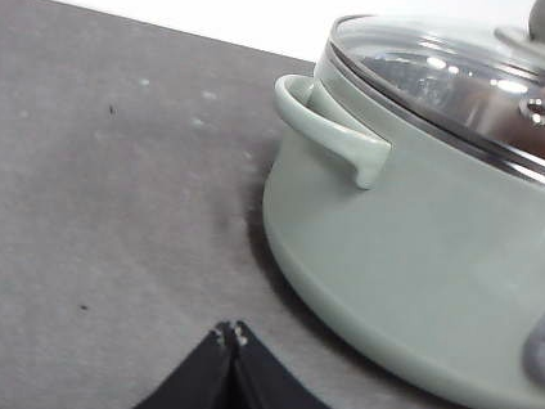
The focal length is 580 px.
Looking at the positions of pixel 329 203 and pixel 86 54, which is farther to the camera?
pixel 86 54

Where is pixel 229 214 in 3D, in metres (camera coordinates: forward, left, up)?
(0.415, 0.031, -0.007)

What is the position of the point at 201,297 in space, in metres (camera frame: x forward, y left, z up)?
(0.329, 0.041, -0.053)

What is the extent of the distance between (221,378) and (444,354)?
20.1cm

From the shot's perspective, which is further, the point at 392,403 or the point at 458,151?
the point at 392,403

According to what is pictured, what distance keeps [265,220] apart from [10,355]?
0.552 feet

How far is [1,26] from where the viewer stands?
0.589 meters

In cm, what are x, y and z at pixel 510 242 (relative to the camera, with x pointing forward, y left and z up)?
(25.1, -9.9, -1.6)

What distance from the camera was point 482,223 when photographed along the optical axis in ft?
0.831

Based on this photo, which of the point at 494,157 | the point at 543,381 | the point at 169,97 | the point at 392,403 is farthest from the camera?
the point at 169,97

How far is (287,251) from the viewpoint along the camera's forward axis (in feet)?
1.088

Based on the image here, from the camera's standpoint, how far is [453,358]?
0.919 feet

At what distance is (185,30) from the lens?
0.773 metres

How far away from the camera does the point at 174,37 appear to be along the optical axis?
730 mm

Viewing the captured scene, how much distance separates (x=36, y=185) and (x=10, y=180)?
0.053 ft

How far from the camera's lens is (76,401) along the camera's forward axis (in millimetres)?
245

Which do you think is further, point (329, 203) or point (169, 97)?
point (169, 97)

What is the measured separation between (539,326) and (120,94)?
406 mm

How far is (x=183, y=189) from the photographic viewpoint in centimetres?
42.3

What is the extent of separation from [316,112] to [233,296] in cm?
11.5

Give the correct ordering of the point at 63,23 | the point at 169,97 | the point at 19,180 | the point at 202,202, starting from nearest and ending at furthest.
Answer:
the point at 19,180
the point at 202,202
the point at 169,97
the point at 63,23

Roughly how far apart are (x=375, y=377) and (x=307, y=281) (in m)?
0.064

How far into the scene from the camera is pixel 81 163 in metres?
0.410
